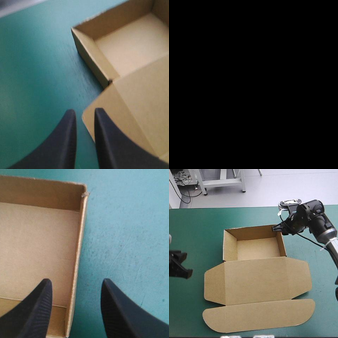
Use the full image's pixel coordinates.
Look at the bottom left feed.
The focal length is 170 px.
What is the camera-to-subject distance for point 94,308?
303 millimetres

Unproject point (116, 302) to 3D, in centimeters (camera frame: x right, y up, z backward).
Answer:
(1.6, -2.4, -9.0)

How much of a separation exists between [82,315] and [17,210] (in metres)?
0.22

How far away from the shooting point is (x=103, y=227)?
1.042 ft

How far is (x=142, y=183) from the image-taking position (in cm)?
32.6

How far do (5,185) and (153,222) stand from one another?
25.4 cm

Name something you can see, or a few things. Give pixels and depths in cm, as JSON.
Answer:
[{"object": "box", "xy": [14, 239], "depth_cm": 31.4}]

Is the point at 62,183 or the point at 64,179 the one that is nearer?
the point at 62,183

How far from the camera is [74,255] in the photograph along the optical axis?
0.31 metres

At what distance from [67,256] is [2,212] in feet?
0.49

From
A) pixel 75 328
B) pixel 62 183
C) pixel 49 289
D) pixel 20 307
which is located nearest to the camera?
pixel 20 307

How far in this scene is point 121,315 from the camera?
0.08 meters

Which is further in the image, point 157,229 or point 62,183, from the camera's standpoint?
point 157,229

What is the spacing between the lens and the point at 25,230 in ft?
1.03

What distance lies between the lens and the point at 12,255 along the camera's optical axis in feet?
1.02

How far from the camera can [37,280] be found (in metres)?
0.31

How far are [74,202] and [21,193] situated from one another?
3.38 inches

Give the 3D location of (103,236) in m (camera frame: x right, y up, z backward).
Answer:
(0.034, 0.032, -0.316)
